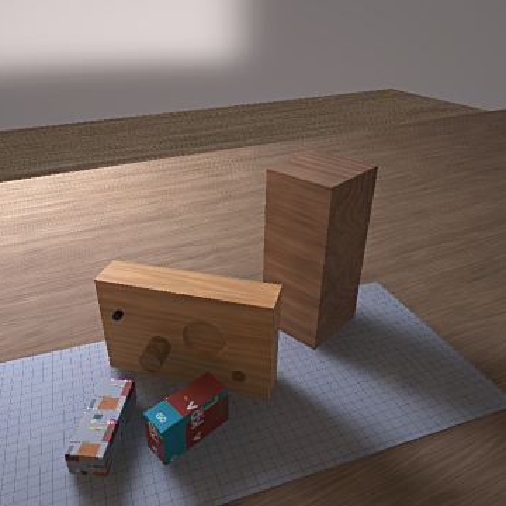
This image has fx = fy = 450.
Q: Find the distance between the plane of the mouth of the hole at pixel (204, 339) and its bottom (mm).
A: 9
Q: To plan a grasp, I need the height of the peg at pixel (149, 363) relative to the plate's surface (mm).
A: 27
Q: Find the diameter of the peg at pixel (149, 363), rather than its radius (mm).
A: 24
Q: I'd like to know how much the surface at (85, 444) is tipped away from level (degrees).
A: 0
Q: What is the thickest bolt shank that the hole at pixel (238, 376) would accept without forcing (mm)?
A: 15
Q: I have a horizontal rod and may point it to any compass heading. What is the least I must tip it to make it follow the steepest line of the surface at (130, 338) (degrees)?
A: 90
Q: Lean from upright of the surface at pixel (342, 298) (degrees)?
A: 0
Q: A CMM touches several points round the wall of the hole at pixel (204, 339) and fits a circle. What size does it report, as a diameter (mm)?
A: 45
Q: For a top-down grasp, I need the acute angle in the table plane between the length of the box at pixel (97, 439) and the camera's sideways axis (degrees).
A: 86
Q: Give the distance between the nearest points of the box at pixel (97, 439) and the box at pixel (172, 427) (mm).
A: 26
